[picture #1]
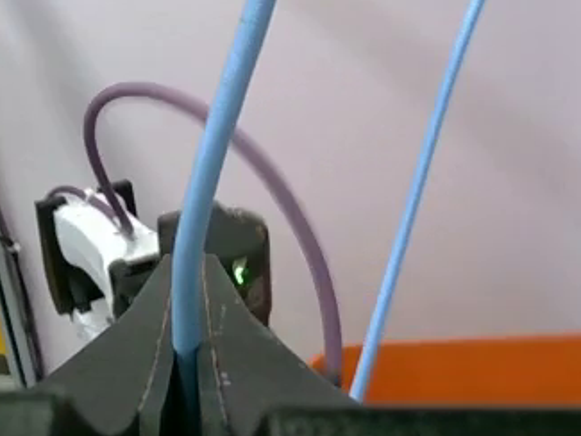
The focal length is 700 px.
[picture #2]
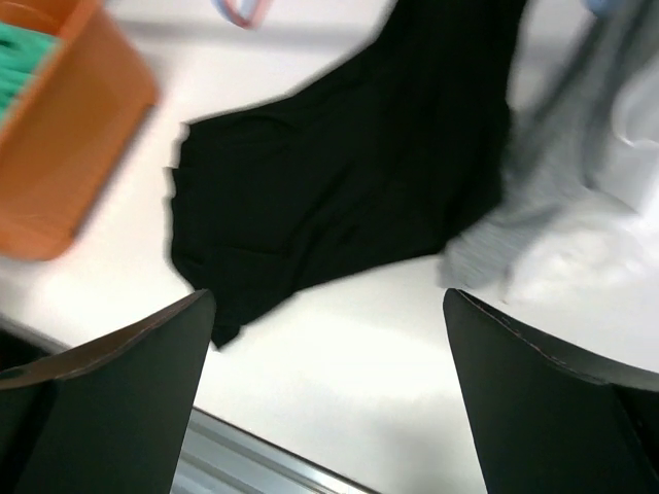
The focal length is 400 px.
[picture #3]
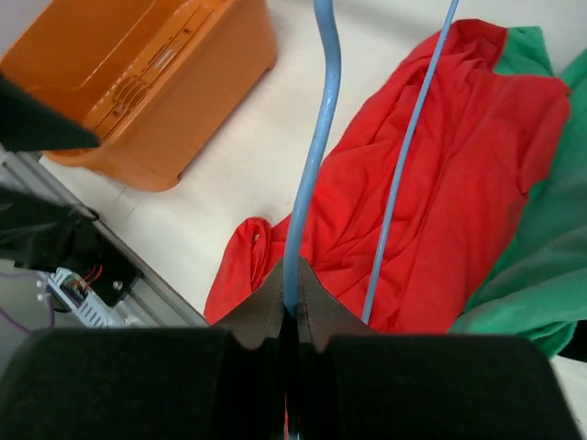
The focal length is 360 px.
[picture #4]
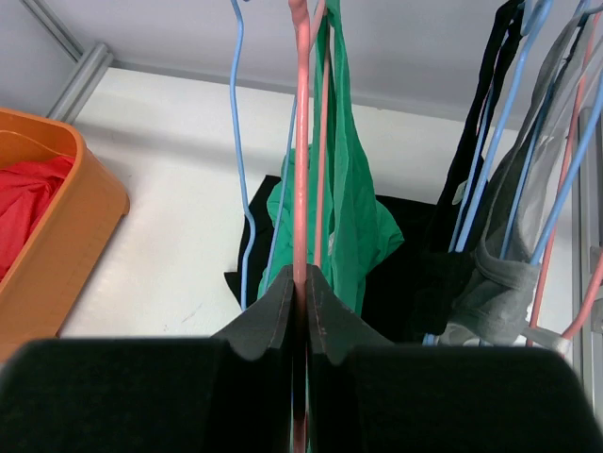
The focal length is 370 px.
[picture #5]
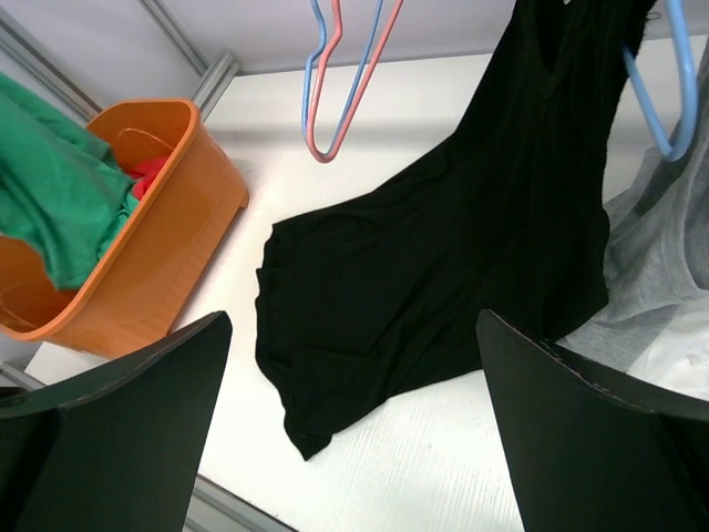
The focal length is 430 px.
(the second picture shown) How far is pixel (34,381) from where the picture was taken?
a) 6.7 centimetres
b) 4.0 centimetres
a)
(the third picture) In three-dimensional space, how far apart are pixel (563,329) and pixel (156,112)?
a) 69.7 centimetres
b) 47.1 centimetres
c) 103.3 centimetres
b)
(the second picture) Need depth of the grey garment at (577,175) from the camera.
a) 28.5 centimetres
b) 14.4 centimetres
a)
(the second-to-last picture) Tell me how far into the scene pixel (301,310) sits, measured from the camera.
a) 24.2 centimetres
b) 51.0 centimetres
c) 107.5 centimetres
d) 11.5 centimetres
d)
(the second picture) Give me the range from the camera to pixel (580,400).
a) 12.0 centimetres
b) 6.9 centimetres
b)
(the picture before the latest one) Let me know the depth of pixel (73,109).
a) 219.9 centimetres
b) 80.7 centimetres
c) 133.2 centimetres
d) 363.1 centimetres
b)
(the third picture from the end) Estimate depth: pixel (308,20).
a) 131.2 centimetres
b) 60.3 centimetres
b)
